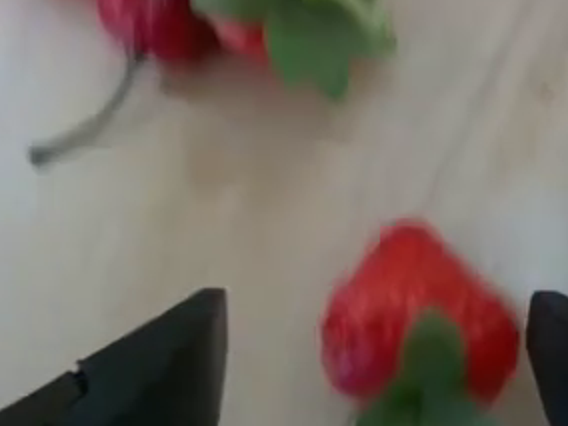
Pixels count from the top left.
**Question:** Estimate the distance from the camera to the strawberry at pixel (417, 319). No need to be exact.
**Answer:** Around 10 centimetres

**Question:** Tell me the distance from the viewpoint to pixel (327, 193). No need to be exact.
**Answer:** Around 13 centimetres

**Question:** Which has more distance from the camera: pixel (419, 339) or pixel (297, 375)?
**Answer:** Pixel (297, 375)

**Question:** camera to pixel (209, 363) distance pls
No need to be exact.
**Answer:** Around 9 centimetres

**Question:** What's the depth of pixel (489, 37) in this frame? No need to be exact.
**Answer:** Around 13 centimetres

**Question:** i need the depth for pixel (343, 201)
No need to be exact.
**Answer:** Around 13 centimetres

